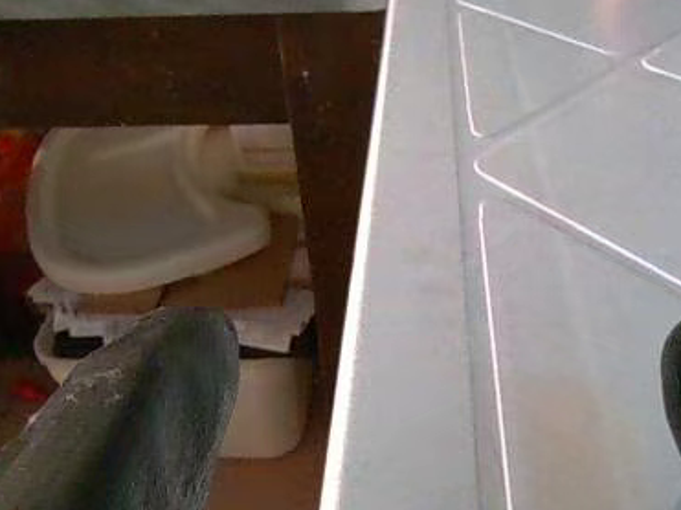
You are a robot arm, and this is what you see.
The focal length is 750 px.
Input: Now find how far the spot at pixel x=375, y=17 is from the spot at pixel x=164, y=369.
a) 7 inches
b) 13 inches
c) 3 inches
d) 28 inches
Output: b
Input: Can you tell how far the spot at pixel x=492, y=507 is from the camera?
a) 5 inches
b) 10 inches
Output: a
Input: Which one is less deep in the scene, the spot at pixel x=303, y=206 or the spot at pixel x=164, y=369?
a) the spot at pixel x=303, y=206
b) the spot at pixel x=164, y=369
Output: b
